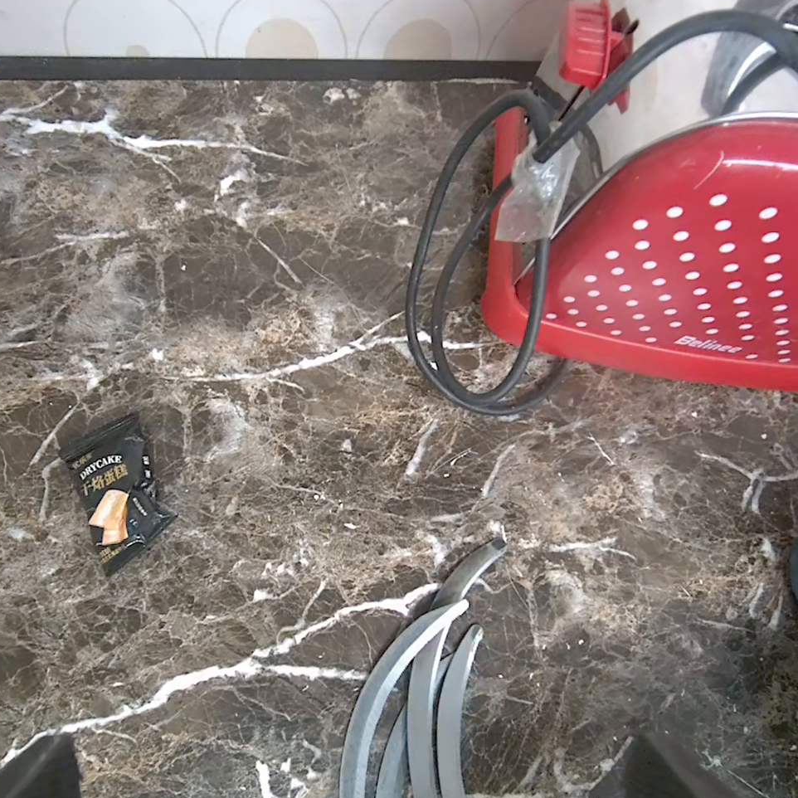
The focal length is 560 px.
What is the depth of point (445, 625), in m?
0.35
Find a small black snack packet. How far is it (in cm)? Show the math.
Pixel: (108, 459)
Edges: (95, 430), (141, 551)
Apparent span = sqrt((141 - 95)^2 + (551 - 430)^2) = 129 px
True span: about 7.7 cm
Distance from the camera = focal length * true span / apparent span = 560 * 7.7 / 129 = 33.4 cm
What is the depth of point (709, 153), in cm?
23.5
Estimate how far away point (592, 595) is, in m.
0.37
